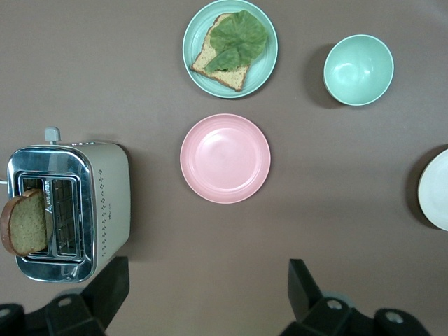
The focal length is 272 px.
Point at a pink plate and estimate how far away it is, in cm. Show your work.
Location: (225, 159)
Edge pixels: (180, 158), (270, 158)
Size in the image = 270 − 180 = 90 px
Actual size ≈ 20.2 cm
Depth = focal length × actual size ÷ size in the image = 272 × 20.2 ÷ 90 = 61.0 cm
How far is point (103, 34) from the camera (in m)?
0.595
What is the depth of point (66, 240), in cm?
49.8
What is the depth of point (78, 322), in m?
0.088
